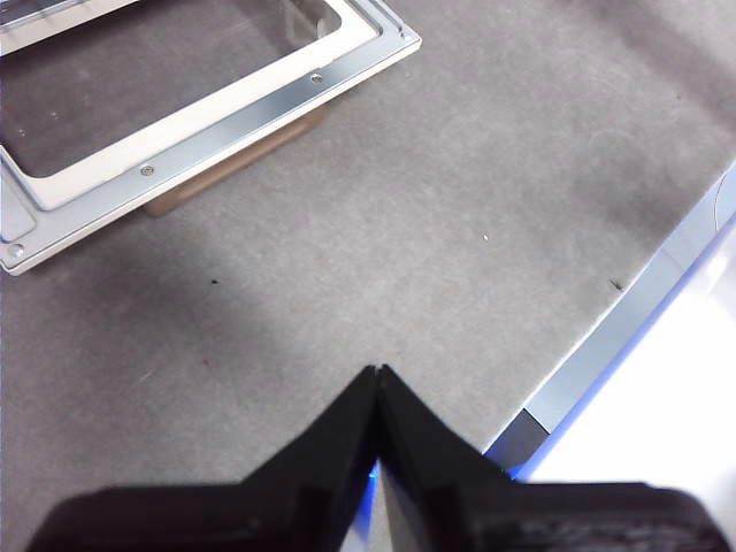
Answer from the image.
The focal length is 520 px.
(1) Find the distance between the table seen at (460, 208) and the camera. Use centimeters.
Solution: 37.2 cm
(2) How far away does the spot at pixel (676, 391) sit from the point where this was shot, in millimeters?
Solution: 351 mm
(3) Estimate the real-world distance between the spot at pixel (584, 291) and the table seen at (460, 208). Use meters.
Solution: 0.104 m
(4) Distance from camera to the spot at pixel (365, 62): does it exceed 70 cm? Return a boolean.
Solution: false
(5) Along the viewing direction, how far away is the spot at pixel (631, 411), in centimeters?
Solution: 34.0 cm
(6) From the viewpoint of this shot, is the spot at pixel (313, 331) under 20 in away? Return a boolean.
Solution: true
